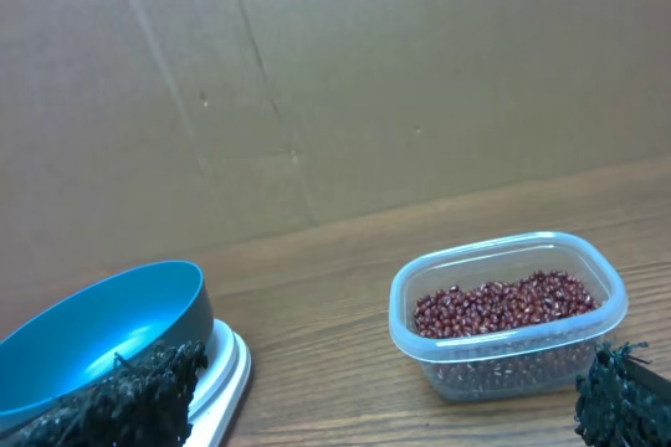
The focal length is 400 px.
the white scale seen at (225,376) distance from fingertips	30 cm.
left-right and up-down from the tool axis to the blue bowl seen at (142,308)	25 cm left and 17 cm down.
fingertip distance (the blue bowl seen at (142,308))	40 cm.
